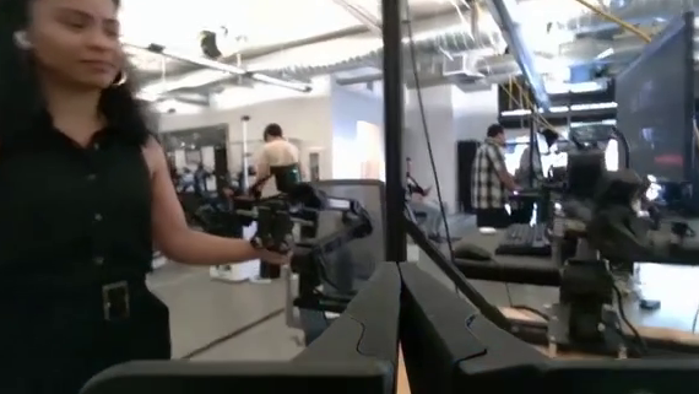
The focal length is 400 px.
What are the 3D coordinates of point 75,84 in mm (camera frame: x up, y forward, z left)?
(200, 730, 487)

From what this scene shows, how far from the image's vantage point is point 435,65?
5215 mm

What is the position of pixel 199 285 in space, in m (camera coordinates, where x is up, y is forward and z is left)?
(-0.939, 4.264, 1.589)

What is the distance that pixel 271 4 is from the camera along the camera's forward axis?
14.621 feet

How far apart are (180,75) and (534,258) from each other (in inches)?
187.68

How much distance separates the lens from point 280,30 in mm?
4857

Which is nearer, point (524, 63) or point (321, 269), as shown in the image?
point (321, 269)

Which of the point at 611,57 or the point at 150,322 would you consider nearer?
the point at 150,322

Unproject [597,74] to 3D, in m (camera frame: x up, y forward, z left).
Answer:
(1.553, 4.993, -3.150)

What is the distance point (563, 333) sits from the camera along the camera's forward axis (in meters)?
0.720

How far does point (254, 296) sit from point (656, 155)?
3.477 m

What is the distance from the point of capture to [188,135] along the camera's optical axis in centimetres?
482.2

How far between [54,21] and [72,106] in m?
0.137

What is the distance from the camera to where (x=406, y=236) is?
839 mm

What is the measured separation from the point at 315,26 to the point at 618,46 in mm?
3732

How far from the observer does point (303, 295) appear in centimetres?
99.6

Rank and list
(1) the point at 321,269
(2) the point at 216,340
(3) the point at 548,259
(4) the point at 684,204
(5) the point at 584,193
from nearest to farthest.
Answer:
1. (5) the point at 584,193
2. (1) the point at 321,269
3. (3) the point at 548,259
4. (4) the point at 684,204
5. (2) the point at 216,340

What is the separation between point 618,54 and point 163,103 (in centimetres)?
556.7

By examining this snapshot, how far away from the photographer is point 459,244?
1205 millimetres

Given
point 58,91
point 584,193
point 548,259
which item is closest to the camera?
point 584,193

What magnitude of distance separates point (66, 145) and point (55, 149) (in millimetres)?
19

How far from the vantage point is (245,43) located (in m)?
4.983

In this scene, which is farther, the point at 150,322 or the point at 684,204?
the point at 684,204
